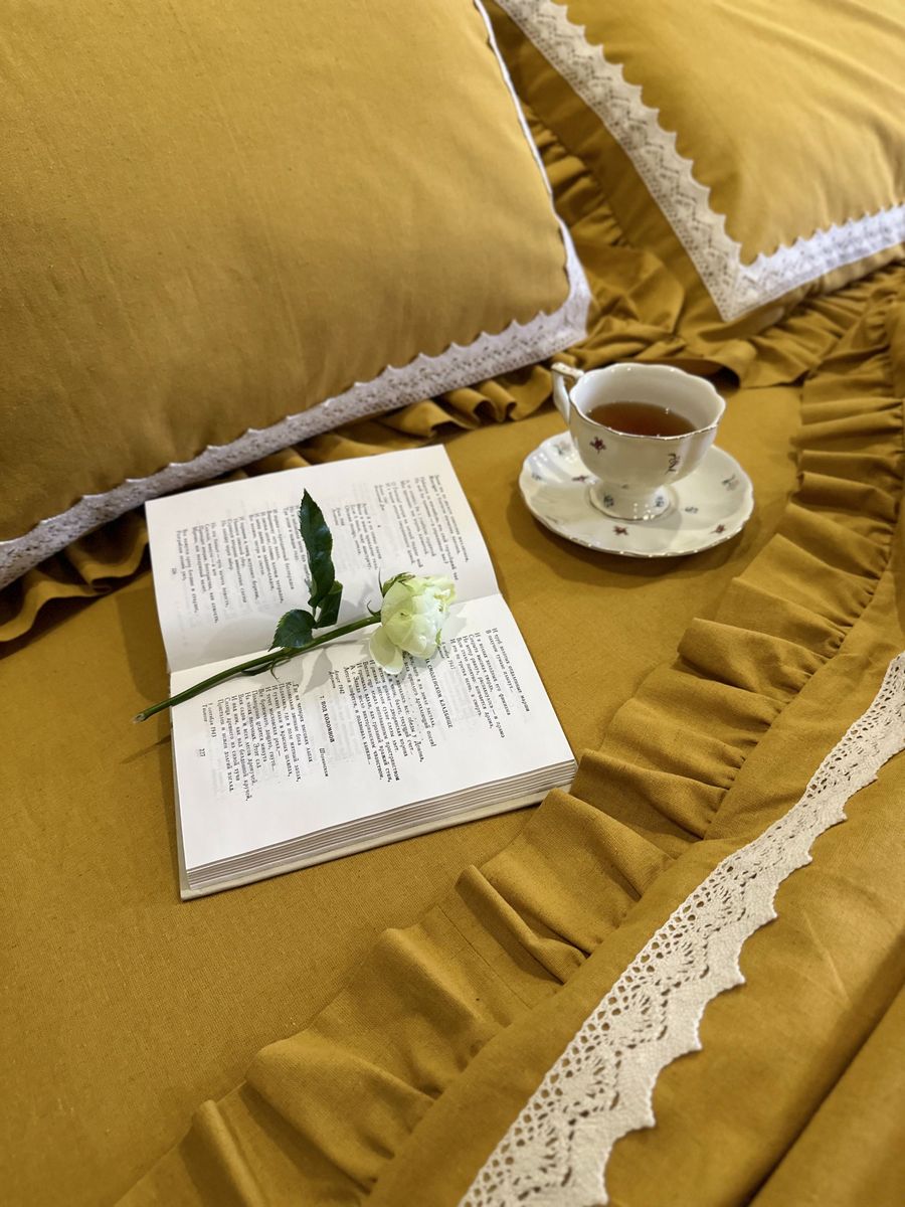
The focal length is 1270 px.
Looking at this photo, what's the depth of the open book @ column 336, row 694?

Maybe 0.688 meters.

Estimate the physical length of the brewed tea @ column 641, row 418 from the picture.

Somewhere around 0.067 meters.

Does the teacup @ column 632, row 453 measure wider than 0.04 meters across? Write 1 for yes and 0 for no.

1

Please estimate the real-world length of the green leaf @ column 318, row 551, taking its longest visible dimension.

Approximately 0.073 meters.

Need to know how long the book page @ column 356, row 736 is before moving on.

About 0.198 meters, I think.

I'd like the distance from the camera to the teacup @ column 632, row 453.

Roughly 0.753 meters from the viewpoint.

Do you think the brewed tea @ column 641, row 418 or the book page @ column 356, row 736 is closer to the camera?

Looks like the book page.

